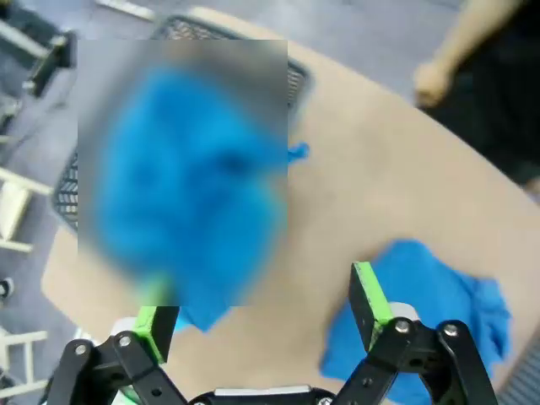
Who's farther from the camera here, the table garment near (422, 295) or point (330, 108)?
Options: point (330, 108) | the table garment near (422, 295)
point (330, 108)
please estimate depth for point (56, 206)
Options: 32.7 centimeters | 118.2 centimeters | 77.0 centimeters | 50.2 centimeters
32.7 centimeters
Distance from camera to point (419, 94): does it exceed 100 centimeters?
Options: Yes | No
No
